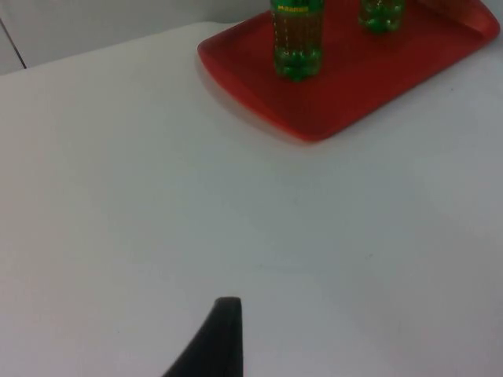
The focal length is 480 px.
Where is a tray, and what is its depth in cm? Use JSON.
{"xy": [369, 68], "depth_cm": 63.9}
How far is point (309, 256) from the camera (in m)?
0.460
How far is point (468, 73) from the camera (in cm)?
62.1
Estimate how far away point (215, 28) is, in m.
0.735
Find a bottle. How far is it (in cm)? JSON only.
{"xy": [297, 19], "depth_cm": 56.4}
